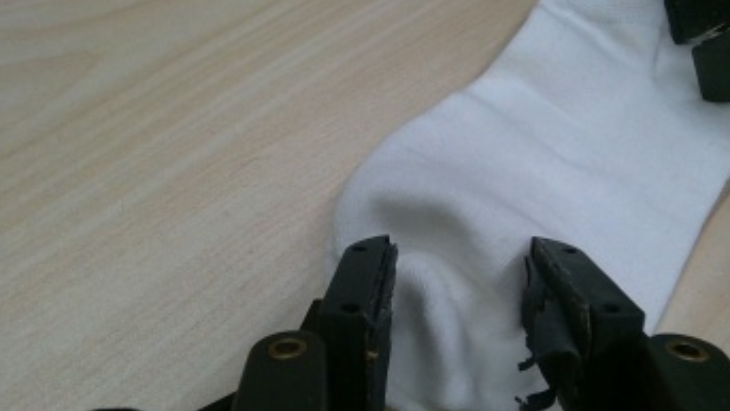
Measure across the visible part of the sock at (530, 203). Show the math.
True size ≈ 8.3 cm
Edge pixels: (407, 125), (669, 292)
Size in pixels = √((669 − 407)² + (292 − 125)²) = 311 px
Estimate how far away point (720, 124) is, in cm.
16.2
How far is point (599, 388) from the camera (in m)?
0.072
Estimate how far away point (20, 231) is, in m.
0.111
